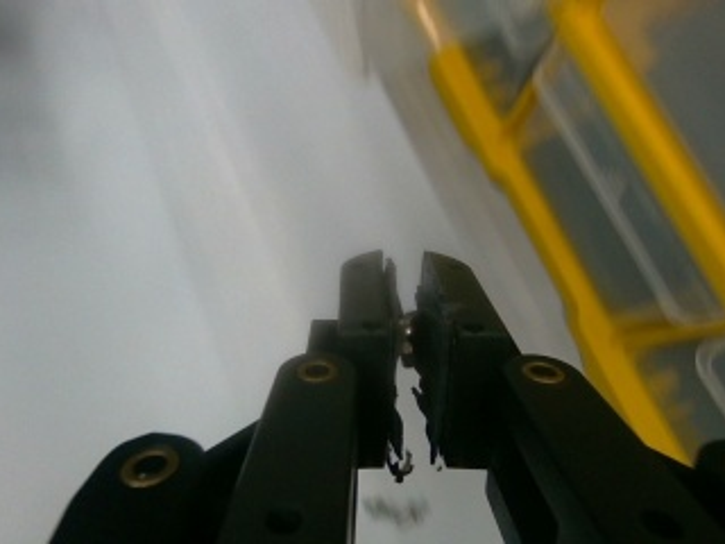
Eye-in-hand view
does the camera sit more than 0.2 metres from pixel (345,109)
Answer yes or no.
yes
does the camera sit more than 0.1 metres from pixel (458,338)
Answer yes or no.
no
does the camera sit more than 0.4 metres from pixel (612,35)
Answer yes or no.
no
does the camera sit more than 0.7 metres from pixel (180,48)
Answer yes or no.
no
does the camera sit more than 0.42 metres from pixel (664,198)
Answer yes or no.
no
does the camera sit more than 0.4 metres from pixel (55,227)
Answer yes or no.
no
